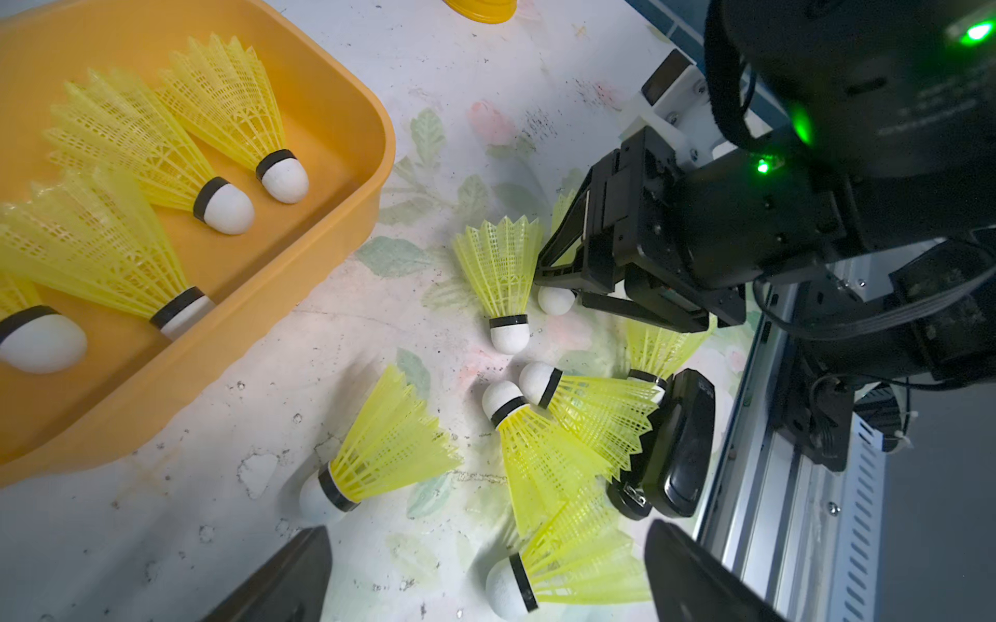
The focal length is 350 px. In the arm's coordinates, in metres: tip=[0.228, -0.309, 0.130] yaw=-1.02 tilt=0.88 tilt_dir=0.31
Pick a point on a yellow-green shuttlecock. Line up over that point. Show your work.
Yellow-green shuttlecock: pixel (396, 450)
Spot straight below the gripper: (430, 503)
Gap right in the picture ≈ -0.022 m
Gap up in the picture ≈ 0.025 m
Picture right, in the arm's axes = (cos(yaw), sin(yaw)) = (cos(-1.02), sin(-1.02)) = (0.523, -0.852)
Picture up, in the arm's axes = (-sin(yaw), cos(yaw)) = (0.852, 0.523)
Move = gap right × picture right + gap up × picture up = -0.022 × (0.523, -0.852) + 0.025 × (0.852, 0.523) = (0.010, 0.032) m
New position = tip + move = (0.228, -0.309) + (0.010, 0.032) = (0.238, -0.277) m
Distance to move = √(0.010² + 0.032²) = 0.034 m
Lined up to begin with (within 0.02 m)? 0.034 ≥ 0.02, so no
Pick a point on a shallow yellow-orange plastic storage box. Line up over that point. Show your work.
Shallow yellow-orange plastic storage box: pixel (105, 33)
Spot straight below the gripper: (430, 503)
Gap right in the picture ≈ -0.179 m
Gap up in the picture ≈ 0.207 m
Picture right, in the arm's axes = (cos(yaw), sin(yaw)) = (cos(-1.02), sin(-1.02)) = (0.523, -0.852)
Picture up, in the arm's axes = (-sin(yaw), cos(yaw)) = (0.852, 0.523)
Move = gap right × picture right + gap up × picture up = -0.179 × (0.523, -0.852) + 0.207 × (0.852, 0.523) = (0.083, 0.261) m
New position = tip + move = (0.228, -0.309) + (0.083, 0.261) = (0.311, -0.048) m
Distance to move = √(0.083² + 0.261²) = 0.274 m
Lined up to begin with (within 0.02 m)? 0.274 ≥ 0.02, so no
